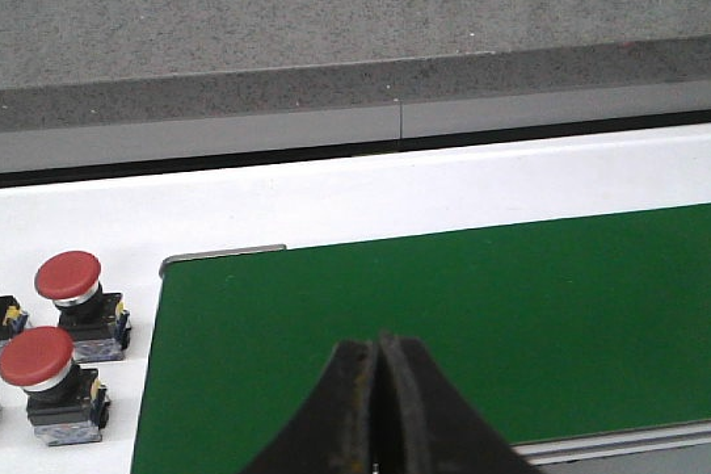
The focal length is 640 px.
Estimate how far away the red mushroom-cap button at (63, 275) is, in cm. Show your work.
Actual span ≈ 3.7 cm
Edge pixels: (36, 275), (99, 275)
Span in the image = 99 - 36 = 63 px
Distance = focal length * actual span / span in the image = 640 * 3.7 / 63 = 37.6 cm
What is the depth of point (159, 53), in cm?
54.4
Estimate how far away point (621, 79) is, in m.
0.565
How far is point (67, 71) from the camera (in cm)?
52.5
